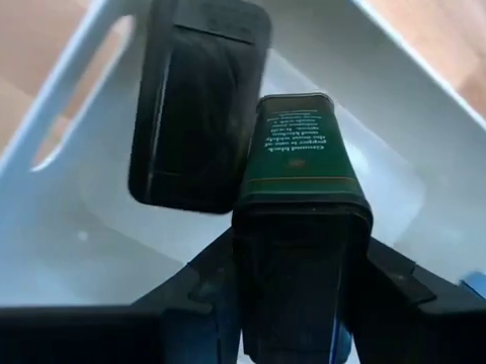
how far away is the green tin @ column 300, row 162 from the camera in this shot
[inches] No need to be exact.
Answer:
about 3 in
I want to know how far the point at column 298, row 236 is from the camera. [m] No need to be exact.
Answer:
about 0.07 m
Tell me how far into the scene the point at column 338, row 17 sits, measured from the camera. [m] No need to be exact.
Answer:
about 0.17 m
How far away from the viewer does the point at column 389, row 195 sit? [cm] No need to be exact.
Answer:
about 19 cm
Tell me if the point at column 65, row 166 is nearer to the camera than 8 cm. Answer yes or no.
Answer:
no
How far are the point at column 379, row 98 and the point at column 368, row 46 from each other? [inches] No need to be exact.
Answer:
about 1 in
